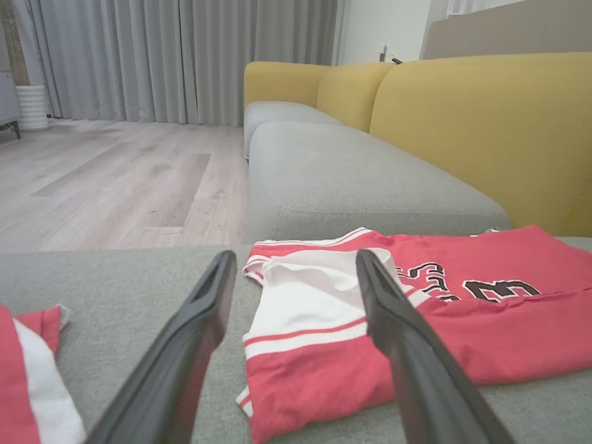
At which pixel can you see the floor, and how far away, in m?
(54, 185), 1.442 m

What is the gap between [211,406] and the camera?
17.0 cm

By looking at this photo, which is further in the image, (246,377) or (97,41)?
(97,41)

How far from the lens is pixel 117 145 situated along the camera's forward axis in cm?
221.6

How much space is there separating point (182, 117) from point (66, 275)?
3362mm

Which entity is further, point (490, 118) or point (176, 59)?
point (176, 59)

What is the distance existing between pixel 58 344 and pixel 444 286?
325 mm

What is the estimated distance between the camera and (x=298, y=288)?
0.797 feet

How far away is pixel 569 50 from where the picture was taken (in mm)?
896

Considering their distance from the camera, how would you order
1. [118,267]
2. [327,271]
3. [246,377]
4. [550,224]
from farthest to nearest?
[550,224] > [118,267] > [327,271] > [246,377]

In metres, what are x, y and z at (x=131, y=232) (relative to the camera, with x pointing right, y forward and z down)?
(-0.600, 1.094, 0.040)

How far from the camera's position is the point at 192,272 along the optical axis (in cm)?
29.9

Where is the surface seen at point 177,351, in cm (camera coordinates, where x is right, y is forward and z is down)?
(-2.8, 6.9, 3.0)

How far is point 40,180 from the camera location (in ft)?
4.868

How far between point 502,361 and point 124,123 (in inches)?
141.03

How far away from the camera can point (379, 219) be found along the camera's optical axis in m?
0.594

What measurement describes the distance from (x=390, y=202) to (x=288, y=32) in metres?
3.139

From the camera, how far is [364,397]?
0.169m
